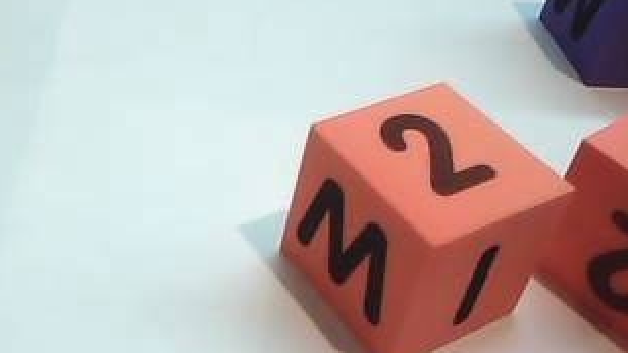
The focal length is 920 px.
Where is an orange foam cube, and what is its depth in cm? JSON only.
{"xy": [416, 196], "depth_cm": 23.4}
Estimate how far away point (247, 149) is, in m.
0.32
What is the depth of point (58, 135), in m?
0.32
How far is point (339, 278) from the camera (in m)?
0.26
